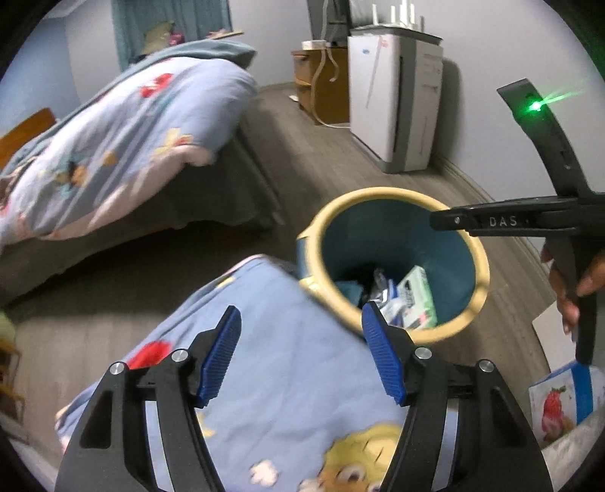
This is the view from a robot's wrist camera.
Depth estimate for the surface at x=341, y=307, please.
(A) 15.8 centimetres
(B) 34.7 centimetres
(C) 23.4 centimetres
C
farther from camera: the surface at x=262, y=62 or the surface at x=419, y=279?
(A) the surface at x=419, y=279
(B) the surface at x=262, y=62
B
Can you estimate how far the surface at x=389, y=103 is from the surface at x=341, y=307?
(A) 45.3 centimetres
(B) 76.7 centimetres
B
